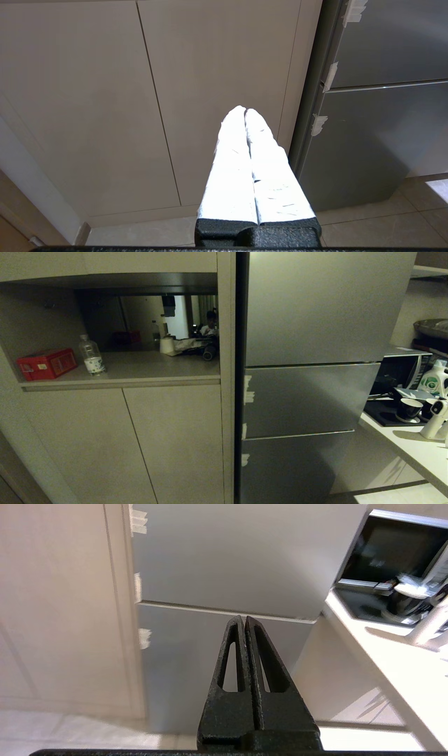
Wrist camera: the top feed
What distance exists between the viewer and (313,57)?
0.69 metres

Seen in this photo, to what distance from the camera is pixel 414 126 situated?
84.0cm

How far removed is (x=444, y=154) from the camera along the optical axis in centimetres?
117.8

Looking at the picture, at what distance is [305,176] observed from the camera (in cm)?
94.6

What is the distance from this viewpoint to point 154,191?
0.96m

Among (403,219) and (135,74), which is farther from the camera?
(403,219)

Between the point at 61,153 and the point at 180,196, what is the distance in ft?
1.60

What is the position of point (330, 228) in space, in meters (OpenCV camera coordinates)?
(0.534, 0.495, 1.135)

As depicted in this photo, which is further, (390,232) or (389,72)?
(390,232)

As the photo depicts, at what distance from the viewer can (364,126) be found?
0.80 m

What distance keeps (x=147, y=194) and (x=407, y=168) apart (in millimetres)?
1166

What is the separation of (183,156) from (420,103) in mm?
837

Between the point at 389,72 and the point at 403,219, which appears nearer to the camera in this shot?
the point at 389,72

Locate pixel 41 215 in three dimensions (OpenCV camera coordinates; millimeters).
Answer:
(-664, 317, 832)

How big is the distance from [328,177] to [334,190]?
12.8cm

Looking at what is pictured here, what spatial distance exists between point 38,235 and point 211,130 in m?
0.75

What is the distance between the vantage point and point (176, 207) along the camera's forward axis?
1.08 metres

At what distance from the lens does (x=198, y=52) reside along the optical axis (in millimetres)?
603

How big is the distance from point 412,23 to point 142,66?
73.0 cm

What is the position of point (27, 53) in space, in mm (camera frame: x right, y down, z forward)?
(-474, -182, 549)

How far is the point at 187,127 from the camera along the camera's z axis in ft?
2.49
